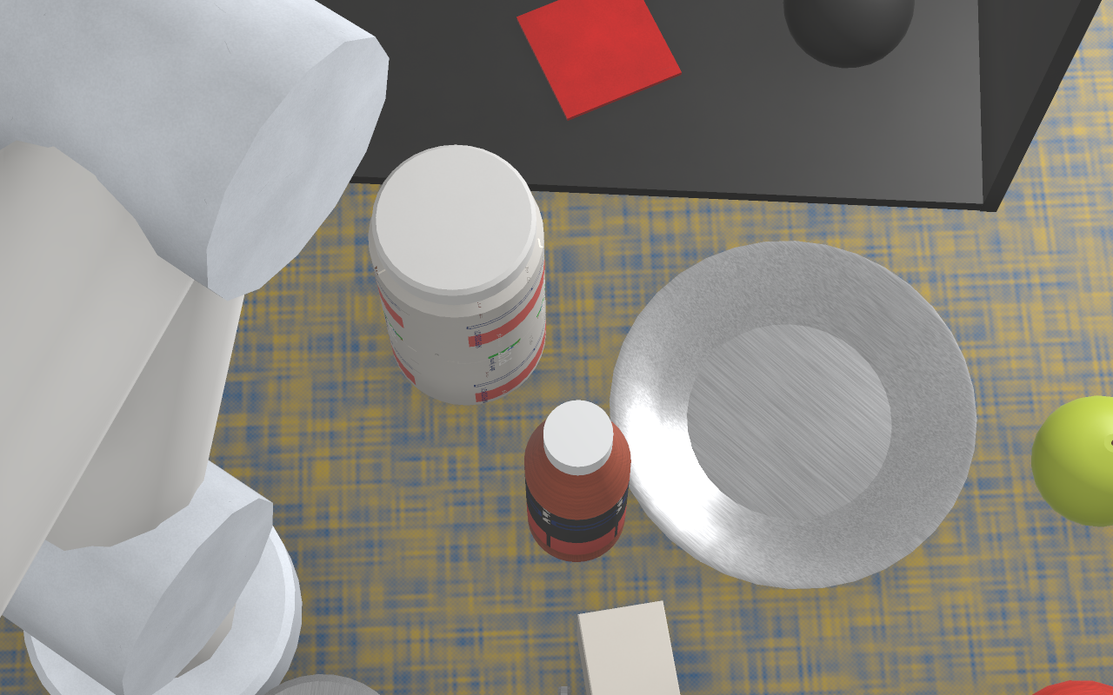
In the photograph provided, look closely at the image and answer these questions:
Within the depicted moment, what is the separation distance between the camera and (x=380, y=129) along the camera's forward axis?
1.052m

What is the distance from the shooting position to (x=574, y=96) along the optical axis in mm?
1055

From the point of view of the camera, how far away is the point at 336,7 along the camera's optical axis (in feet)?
3.533

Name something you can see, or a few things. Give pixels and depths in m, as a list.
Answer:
- jar (460,273): 0.874 m
- plate (794,414): 1.003 m

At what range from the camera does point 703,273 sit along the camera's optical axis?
1012mm

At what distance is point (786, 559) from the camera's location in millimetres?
967

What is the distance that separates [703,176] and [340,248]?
19.1cm

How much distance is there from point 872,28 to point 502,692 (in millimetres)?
376

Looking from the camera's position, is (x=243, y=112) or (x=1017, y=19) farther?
(x=1017, y=19)

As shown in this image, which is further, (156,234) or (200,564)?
(200,564)

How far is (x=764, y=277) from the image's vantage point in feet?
3.337

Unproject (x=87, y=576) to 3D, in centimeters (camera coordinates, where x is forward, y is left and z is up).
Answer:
(76.8, 17.8, -8.7)

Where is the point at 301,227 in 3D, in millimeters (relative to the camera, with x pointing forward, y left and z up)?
(673, 85, 40)

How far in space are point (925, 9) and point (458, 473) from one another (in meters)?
0.353

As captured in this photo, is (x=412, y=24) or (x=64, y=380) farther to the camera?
(x=412, y=24)

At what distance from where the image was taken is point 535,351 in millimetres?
987

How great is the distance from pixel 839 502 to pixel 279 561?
0.272m

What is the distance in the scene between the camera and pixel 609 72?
3.478ft
